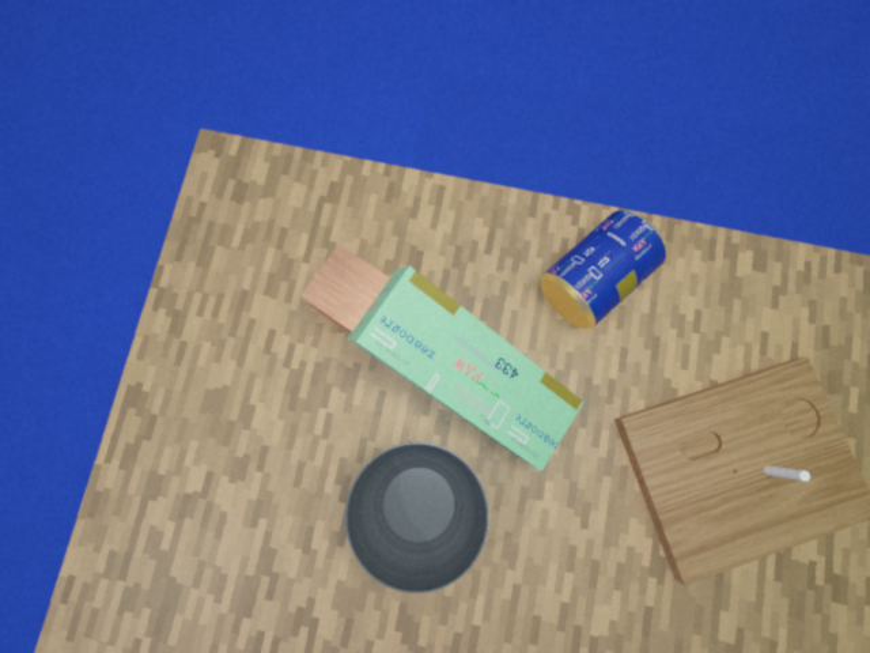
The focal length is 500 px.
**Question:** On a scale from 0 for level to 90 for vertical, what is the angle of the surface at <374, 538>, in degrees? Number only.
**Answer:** 58

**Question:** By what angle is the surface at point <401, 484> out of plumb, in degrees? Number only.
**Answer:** 89

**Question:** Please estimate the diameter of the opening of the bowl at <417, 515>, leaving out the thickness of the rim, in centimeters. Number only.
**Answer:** 12.4

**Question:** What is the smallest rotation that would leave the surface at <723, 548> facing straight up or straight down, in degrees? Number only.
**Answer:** 0

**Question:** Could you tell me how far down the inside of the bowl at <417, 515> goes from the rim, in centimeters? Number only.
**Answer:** 6.0

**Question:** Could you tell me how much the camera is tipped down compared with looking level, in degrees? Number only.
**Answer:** 80

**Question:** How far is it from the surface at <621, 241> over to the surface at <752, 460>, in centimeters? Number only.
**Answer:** 25.5

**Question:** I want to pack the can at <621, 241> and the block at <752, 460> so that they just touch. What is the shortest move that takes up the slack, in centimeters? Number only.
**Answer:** 9.6

